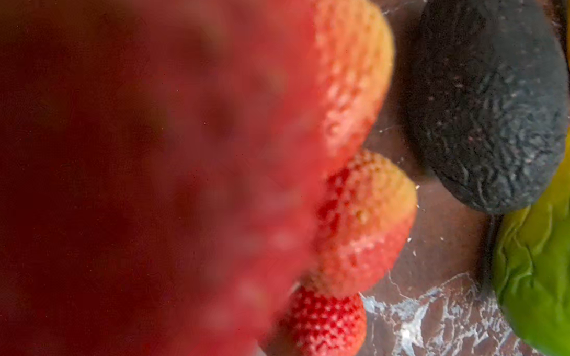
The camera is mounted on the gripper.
the spot at (447, 116) depth estimate (cm) = 15.1
distance camera to the spot at (533, 86) (cm) = 13.9
viewer distance to the spot at (479, 189) (cm) = 15.5
estimated depth of the spot at (422, 174) (cm) = 18.4
